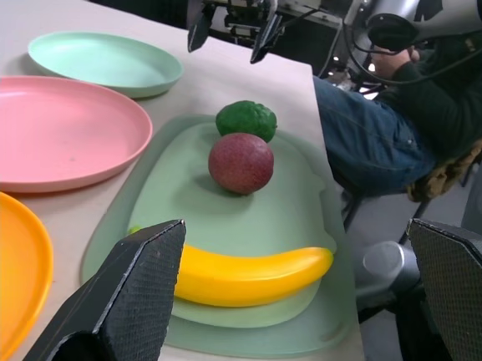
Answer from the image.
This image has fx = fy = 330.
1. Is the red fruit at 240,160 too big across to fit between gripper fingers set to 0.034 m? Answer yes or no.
yes
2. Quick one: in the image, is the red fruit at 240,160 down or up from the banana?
up
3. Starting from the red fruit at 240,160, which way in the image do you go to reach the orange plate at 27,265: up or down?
down
